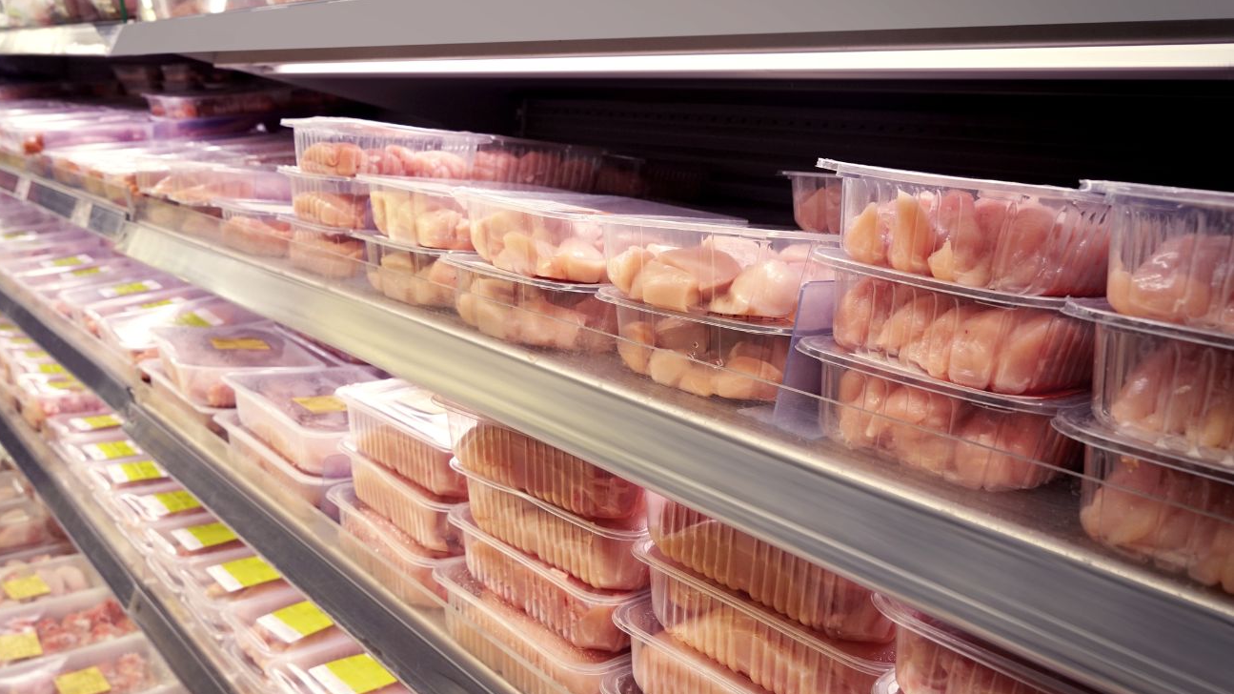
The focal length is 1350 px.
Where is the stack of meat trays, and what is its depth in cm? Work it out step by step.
Location: (960, 322)
Endpoints: (957, 483), (964, 179)
Apparent size = √((964 - 957)² + (483 - 179)²) = 304 px
Physical size ≈ 16.0 cm
Depth = focal length × physical size / apparent size = 1350 × 16.0 / 304 = 71.1 cm
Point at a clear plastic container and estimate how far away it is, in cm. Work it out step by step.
Location: (975, 232)
Endpoints: (844, 207), (1107, 254)
Apparent size = √((1107 - 844)² + (254 - 207)²) = 267 px
Physical size ≈ 14.0 cm
Depth = focal length × physical size / apparent size = 1350 × 14.0 / 267 = 70.8 cm
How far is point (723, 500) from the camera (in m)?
0.74
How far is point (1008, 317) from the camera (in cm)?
69.7
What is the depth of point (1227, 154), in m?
0.95
